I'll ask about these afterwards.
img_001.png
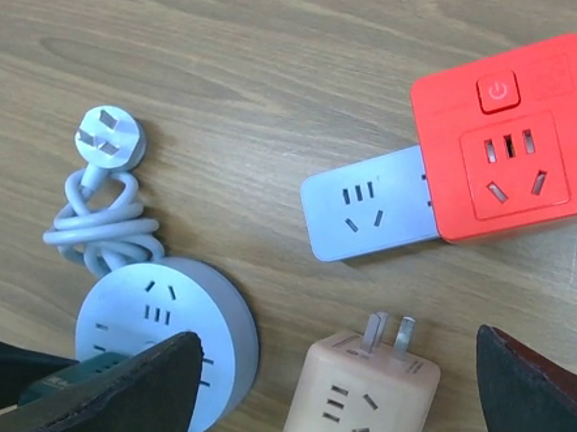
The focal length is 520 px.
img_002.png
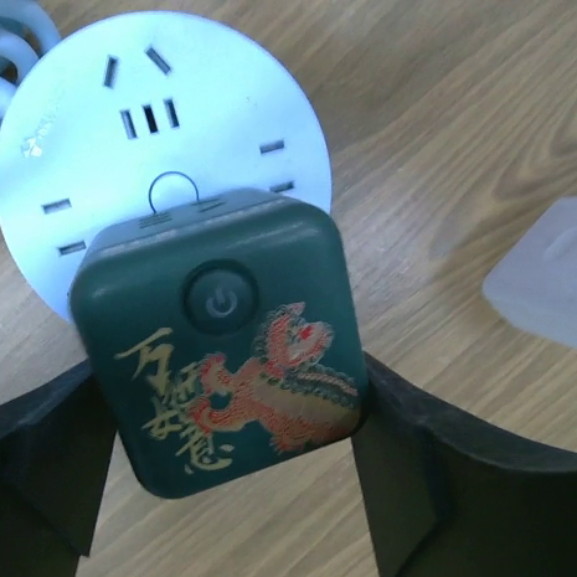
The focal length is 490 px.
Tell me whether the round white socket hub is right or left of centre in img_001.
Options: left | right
left
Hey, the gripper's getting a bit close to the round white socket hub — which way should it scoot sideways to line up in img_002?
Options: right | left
left
